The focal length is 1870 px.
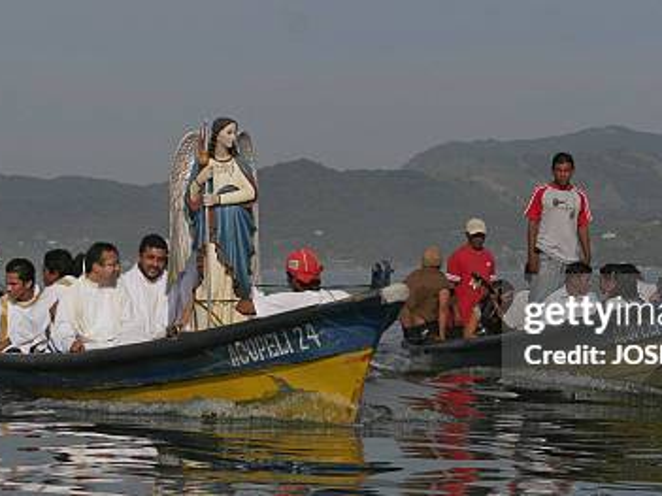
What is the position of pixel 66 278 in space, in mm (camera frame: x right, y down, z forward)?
(-2663, 305, 19014)

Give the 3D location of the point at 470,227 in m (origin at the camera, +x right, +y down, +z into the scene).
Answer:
(1.85, -0.27, 24.73)

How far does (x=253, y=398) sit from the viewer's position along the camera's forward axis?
17224 millimetres

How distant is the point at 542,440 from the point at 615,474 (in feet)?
8.06

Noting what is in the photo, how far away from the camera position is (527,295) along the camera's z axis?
23.8 meters

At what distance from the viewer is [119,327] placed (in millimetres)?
18947

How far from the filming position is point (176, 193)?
1785cm

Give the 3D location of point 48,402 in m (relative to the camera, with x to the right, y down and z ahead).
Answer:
(-2.89, 1.58, 19.24)

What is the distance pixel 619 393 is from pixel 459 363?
3.78 m

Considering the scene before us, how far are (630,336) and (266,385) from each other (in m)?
5.34

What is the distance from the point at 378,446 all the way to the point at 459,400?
497 centimetres

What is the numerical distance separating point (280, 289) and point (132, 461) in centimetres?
791

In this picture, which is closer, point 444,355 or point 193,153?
point 193,153

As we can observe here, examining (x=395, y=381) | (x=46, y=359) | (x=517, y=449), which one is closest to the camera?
(x=517, y=449)

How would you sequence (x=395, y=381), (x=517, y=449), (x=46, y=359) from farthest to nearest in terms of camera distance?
(x=395, y=381) → (x=46, y=359) → (x=517, y=449)

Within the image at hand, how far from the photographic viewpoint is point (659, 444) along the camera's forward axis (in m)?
16.2

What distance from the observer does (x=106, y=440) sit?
16.0 metres

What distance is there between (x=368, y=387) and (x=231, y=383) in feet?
15.4

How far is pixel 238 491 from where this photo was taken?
1287 cm

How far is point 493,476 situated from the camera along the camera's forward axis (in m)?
13.8

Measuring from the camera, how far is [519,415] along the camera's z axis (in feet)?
61.6

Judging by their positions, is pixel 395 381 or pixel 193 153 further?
pixel 395 381

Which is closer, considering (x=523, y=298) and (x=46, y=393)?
(x=46, y=393)
